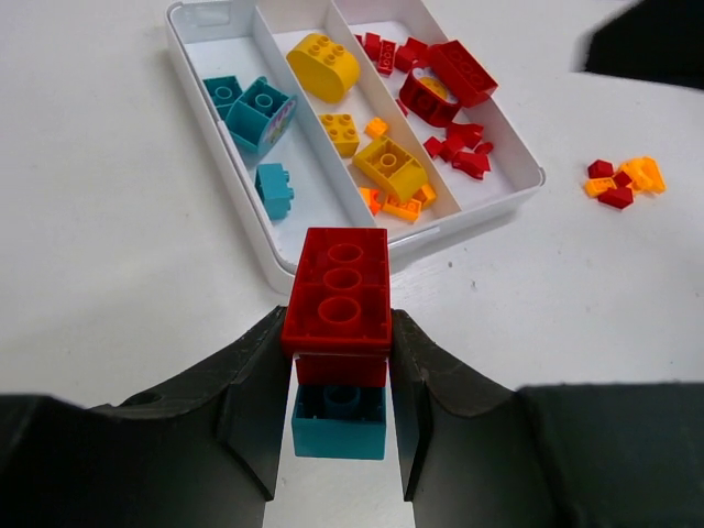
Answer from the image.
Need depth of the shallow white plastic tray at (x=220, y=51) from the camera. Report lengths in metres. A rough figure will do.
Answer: 0.40 m.
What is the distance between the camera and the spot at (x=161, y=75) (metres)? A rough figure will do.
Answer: It's 0.38 m away.
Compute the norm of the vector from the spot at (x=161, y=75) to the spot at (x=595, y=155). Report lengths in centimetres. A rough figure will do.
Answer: roughly 47 cm
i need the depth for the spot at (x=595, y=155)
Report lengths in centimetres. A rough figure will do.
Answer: 49 cm or so.
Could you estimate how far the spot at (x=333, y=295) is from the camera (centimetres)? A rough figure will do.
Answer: About 14 cm.
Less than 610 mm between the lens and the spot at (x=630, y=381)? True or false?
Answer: true
